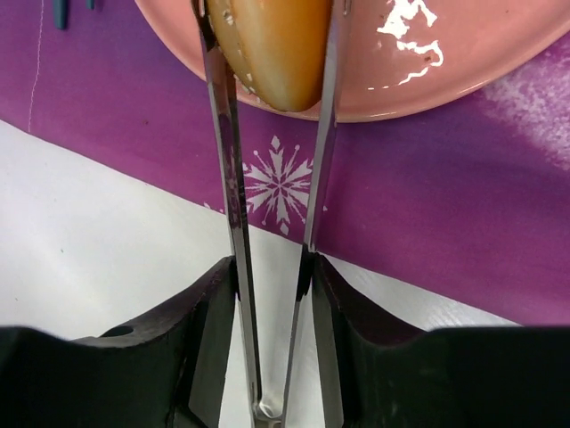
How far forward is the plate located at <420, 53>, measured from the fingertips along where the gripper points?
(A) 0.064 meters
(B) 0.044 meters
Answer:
B
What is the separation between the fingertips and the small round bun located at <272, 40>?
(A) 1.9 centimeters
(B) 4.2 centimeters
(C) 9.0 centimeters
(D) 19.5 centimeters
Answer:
C
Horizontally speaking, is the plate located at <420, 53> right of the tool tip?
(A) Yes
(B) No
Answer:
A
